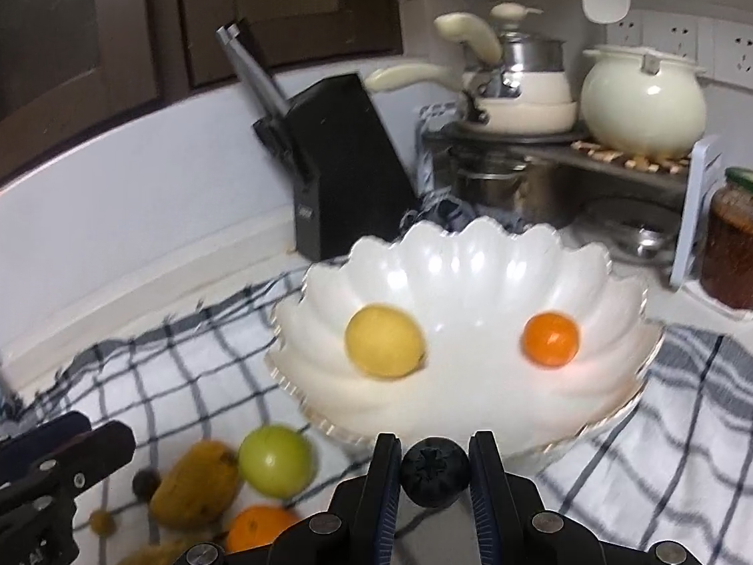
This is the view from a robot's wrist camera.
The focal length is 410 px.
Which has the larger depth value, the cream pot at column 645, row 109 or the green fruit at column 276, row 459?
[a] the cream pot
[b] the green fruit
a
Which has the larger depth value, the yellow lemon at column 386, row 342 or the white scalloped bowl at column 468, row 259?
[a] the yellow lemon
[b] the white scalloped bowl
b
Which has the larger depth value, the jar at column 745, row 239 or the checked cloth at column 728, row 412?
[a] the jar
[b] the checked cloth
a
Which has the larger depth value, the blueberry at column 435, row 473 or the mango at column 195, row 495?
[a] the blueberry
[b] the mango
b
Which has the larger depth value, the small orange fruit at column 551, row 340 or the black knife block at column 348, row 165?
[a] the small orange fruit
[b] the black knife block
b
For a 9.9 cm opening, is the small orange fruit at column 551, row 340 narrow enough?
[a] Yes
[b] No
a
